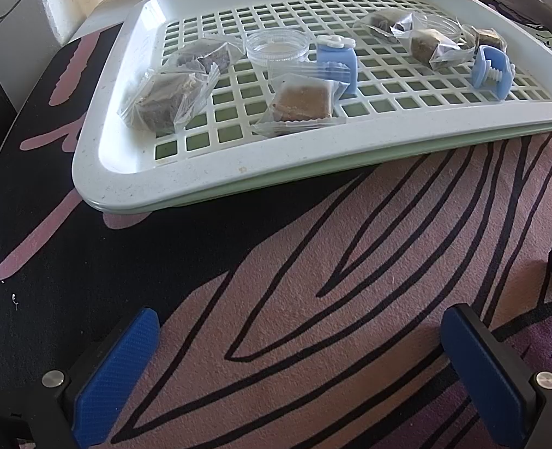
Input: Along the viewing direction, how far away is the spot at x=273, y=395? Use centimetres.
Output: Approx. 9.9 cm
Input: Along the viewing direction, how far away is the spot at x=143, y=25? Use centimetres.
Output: Approx. 20.8 cm
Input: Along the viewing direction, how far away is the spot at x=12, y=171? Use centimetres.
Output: Approx. 16.8 cm
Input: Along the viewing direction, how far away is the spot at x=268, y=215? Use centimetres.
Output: Approx. 14.0 cm
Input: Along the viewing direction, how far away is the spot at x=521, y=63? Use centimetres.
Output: Approx. 19.2 cm
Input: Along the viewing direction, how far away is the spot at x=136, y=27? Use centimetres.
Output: Approx. 19.3 cm
